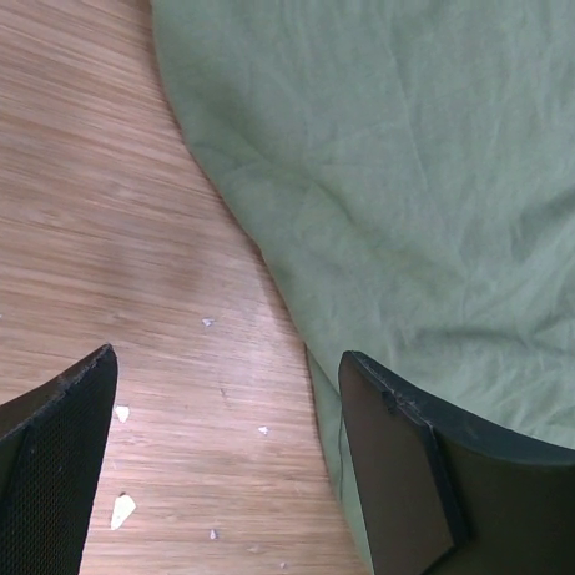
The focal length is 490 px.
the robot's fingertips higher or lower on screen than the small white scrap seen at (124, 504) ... higher
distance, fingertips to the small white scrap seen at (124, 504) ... 10cm
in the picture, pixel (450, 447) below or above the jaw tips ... below
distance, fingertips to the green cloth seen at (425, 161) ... 15cm
